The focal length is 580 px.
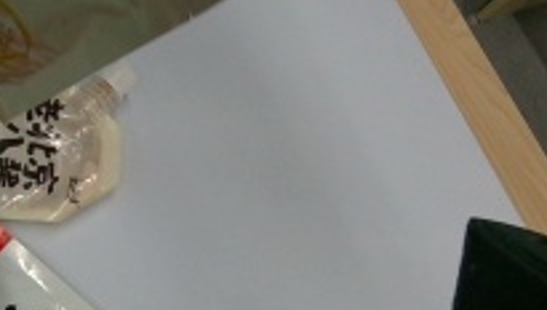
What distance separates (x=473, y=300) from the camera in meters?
0.10

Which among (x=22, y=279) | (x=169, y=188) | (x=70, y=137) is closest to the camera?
(x=22, y=279)

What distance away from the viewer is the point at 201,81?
36.3cm

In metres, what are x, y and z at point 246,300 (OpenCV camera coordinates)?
(-0.015, 0.080, 0.316)

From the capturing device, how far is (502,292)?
0.09 meters

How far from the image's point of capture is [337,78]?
41.7 centimetres

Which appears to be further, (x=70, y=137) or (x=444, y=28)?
(x=444, y=28)

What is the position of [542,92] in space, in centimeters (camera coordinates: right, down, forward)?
(64.7, -14.8, 158.8)

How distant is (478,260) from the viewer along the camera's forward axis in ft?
0.33

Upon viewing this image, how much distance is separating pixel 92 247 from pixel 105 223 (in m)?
0.01

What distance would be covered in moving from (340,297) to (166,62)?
0.17 m

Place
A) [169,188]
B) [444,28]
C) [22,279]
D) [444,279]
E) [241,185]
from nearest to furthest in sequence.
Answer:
[22,279] < [169,188] < [241,185] < [444,279] < [444,28]

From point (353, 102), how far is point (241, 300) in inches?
6.55

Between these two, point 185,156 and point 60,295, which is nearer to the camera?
point 60,295

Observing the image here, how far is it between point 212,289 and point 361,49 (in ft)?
0.71

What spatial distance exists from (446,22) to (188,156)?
0.956 feet

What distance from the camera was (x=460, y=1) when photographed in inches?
62.83

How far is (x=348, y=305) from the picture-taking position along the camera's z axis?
1.133ft

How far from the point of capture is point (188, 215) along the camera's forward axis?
0.32 meters

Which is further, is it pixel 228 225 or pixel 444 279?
pixel 444 279

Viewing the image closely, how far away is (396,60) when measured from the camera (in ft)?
1.48

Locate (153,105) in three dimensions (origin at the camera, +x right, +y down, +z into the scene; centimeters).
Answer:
(-7.1, -2.9, 34.0)
